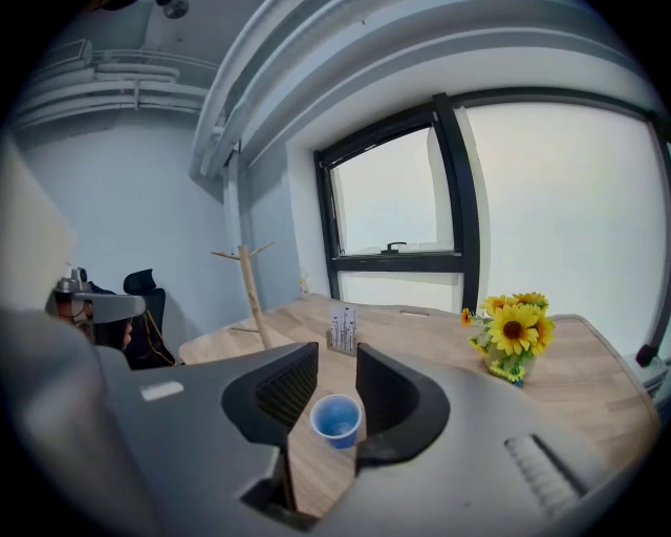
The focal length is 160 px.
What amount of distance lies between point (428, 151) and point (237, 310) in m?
2.267

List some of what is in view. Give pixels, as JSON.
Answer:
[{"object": "blue cup", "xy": [337, 420]}]

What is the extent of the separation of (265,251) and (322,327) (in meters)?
1.020

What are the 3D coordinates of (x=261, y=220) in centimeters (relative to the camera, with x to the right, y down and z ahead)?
(-68.6, -40.1, 130.5)

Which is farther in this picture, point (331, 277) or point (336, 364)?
point (331, 277)

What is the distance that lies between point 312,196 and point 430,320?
1.058m

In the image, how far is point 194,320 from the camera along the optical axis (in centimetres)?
127.8

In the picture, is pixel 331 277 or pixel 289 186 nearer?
pixel 289 186

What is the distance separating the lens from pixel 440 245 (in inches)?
31.14

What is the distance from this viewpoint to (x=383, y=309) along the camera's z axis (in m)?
0.665

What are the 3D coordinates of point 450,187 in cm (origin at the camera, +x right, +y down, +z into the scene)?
(55.2, -38.8, 64.0)

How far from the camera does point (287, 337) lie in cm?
54.2

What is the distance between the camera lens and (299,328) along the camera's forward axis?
59.6cm

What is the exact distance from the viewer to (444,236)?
0.770 metres

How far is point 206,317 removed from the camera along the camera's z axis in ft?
4.513

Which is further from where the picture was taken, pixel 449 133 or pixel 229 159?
pixel 229 159

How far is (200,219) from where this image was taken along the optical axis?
134.1 cm

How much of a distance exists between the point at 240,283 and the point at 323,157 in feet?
4.227
